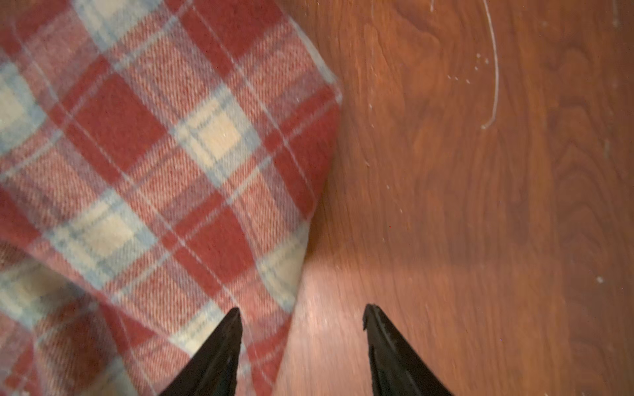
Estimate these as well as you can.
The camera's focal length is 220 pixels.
Query: Depth to the spot at column 176, row 234, please. (in meters)
Result: 0.130
Query: the depth at the spot at column 160, row 303 in meters?
Result: 0.136
Query: From this vantage point, how far off is the spot at column 487, row 126 in meters?
Result: 0.145
Query: Less than 0.2 meters between the lens and the spot at column 123, row 176?
Result: Yep.
Query: distance from camera to the spot at column 463, row 199 in meters?
Result: 0.146
Query: Work out how far the spot at column 160, row 303 is from the spot at column 176, row 234. (in meters)
Result: 0.042
